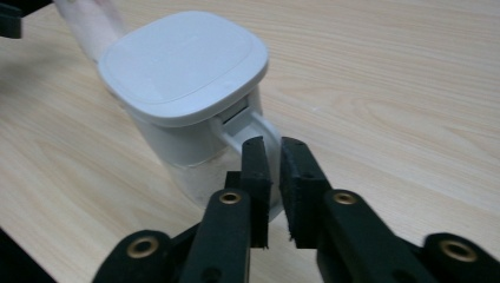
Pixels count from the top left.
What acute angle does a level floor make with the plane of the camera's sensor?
about 37 degrees
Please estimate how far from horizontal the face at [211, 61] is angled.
about 1 degree
